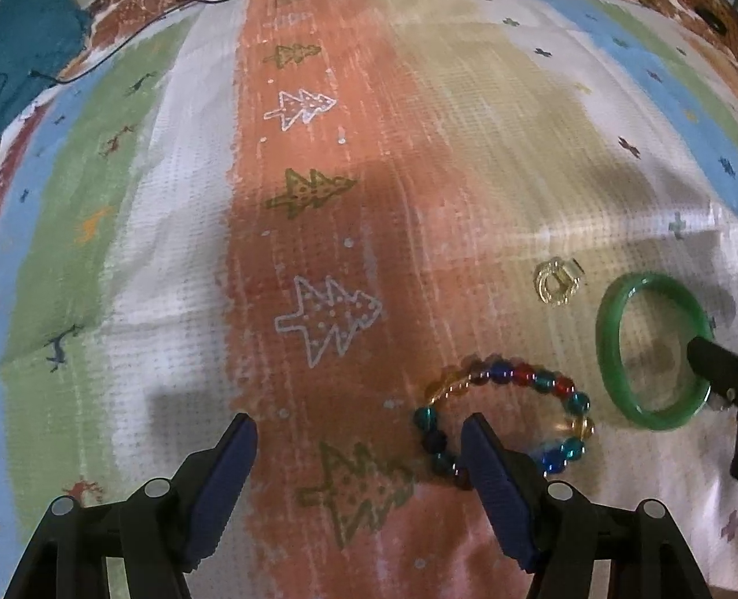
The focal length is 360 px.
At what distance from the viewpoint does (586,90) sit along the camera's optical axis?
7.25 inches

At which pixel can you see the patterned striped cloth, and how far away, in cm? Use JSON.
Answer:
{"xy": [329, 227], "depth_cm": 15.0}

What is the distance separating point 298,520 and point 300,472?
0.69 inches

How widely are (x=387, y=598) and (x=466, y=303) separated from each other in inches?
4.58

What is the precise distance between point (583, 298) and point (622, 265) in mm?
32

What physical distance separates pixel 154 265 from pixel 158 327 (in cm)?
3.4

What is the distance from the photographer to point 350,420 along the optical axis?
0.398 ft

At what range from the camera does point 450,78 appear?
0.623ft

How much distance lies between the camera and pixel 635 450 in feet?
0.355

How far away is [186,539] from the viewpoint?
0.056m

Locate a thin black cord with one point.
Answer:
(119, 48)

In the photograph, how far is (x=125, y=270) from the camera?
0.150 metres

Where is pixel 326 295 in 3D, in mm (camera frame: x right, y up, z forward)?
(-17, 2, 140)

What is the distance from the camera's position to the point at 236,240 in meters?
0.151

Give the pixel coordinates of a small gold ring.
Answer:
[558,283]

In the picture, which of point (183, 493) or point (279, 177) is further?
point (279, 177)

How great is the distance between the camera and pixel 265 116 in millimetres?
184

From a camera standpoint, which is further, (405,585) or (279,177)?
(279,177)

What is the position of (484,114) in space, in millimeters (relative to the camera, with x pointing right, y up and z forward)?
(66, 106, 175)
